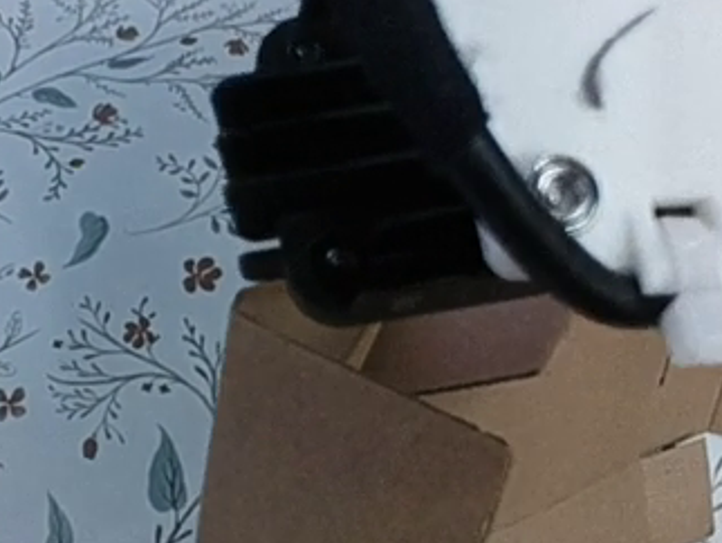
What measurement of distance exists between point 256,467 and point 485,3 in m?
0.075

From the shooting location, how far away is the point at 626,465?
28.3 cm

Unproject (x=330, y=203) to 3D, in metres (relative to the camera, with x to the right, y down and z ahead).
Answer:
(-0.003, -0.006, 0.070)

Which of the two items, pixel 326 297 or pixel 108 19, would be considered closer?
pixel 326 297

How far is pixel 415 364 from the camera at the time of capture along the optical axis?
0.349 feet

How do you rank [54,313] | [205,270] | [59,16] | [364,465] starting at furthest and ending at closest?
1. [59,16]
2. [205,270]
3. [54,313]
4. [364,465]

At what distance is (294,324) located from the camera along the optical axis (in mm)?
107

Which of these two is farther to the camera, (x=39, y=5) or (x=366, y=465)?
(x=39, y=5)

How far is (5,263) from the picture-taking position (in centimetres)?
28.7

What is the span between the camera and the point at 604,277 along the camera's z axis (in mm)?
60

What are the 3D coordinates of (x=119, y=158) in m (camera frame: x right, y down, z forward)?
(-0.106, -0.050, 0.323)

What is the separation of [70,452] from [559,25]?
248mm

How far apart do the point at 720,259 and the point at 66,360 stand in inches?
10.33

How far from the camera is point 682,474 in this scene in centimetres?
30.3

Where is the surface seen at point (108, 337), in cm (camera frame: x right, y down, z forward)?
(-9.8, 2.6, 28.5)

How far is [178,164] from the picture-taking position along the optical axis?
1.078ft

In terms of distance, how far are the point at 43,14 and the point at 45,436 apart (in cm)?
21.9

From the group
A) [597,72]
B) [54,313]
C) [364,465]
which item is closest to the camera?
[597,72]

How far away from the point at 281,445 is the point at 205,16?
316 millimetres

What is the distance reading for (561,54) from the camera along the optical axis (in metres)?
0.065

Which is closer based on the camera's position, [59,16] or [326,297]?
[326,297]

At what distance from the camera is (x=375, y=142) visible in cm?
6.7
